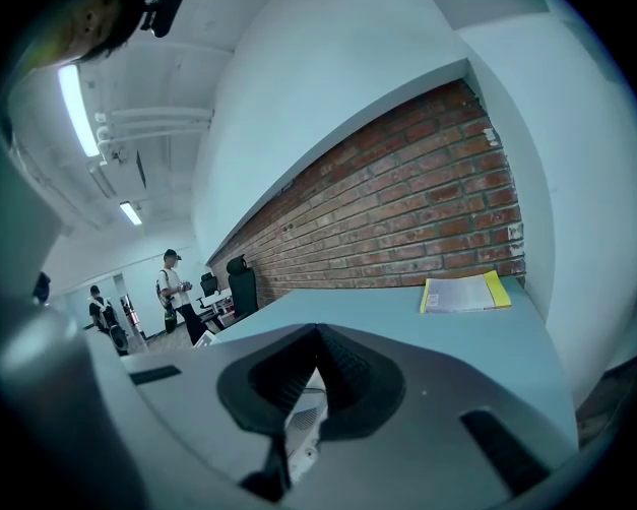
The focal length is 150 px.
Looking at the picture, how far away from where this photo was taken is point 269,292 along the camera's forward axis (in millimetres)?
1503

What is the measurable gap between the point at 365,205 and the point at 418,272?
0.348 m

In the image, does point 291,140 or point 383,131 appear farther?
point 291,140

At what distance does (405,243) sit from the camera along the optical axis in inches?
21.51

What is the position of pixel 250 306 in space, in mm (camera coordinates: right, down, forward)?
(-648, 492, 1358)

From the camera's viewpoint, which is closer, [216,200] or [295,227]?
[295,227]

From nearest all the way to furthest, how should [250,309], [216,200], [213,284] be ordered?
[250,309]
[216,200]
[213,284]

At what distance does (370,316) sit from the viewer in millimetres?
499

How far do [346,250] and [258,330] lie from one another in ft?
1.895

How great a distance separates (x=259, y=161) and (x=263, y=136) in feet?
0.469

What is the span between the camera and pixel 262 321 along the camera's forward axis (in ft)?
2.471

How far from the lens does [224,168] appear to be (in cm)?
117.1

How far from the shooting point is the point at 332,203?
0.715m

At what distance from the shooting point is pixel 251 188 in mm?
924

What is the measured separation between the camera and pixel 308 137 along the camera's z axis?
527 mm

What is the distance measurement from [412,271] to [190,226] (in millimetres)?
5283

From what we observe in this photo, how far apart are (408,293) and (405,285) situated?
0.196 feet

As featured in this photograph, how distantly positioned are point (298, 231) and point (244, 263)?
817mm

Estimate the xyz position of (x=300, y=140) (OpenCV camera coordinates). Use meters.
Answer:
(-0.078, -0.485, 0.556)

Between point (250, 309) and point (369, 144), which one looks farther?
point (250, 309)

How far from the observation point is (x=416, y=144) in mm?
405

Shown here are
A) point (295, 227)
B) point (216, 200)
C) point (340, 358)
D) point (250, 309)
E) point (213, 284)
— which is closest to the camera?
point (340, 358)

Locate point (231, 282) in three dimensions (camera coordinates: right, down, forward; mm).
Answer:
(-965, 313, 1553)
